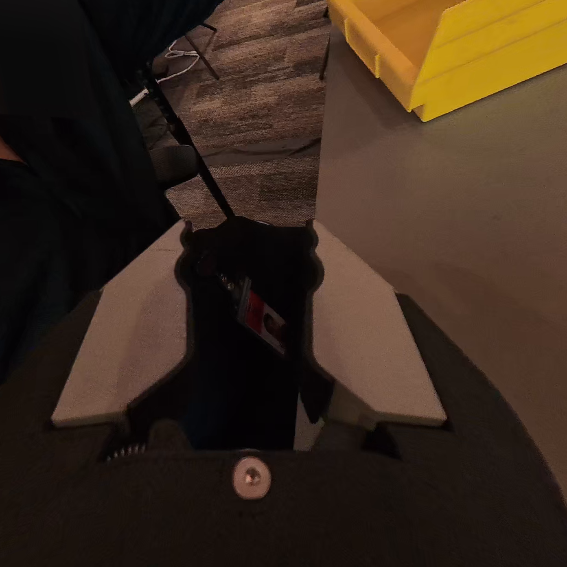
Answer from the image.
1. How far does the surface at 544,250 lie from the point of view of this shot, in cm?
I'd say 24.0 centimetres.
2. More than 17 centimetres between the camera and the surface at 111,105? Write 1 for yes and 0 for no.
1
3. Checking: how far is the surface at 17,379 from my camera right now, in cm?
That's 6.5 centimetres.
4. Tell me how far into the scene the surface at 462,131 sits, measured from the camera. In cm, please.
Roughly 29.4 centimetres from the viewpoint.
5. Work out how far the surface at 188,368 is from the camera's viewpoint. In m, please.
0.072 metres.
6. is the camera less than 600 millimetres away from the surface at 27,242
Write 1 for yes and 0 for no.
1
